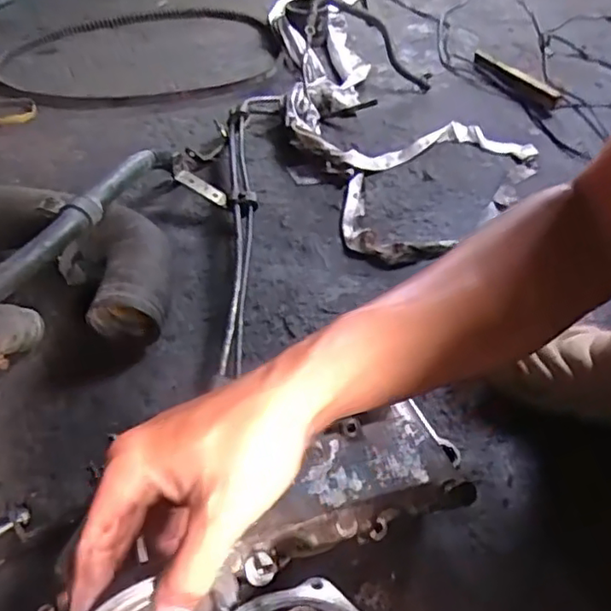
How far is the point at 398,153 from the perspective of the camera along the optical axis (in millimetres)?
984

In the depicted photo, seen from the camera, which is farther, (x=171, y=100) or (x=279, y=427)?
(x=171, y=100)

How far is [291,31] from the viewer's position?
4.167ft

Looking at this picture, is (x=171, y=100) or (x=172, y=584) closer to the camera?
(x=172, y=584)

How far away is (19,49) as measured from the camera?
130.6 cm

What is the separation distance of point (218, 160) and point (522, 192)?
0.464 meters

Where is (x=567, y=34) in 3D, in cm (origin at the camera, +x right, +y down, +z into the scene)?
(56.5, -58.5, 135.3)

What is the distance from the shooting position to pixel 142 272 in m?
0.659

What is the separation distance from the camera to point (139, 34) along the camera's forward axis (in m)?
1.394

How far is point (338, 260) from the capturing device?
0.786m

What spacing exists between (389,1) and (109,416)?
4.452ft

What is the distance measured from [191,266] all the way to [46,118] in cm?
50.1

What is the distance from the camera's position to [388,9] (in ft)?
5.040

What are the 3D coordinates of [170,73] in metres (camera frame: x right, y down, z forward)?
(-0.302, -0.515, 1.365)

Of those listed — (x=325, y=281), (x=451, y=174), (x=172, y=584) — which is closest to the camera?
(x=172, y=584)

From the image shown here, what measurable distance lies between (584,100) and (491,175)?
0.333m

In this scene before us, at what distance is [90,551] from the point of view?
0.258 meters

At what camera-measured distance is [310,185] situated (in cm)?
91.1

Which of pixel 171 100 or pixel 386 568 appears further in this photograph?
pixel 171 100

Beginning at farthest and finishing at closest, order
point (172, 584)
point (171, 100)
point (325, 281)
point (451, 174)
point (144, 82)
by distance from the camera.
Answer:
point (144, 82)
point (171, 100)
point (451, 174)
point (325, 281)
point (172, 584)

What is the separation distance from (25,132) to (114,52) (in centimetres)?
42.4

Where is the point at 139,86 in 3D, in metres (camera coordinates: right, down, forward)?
(-0.367, -0.482, 1.350)

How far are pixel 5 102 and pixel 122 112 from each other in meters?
0.221
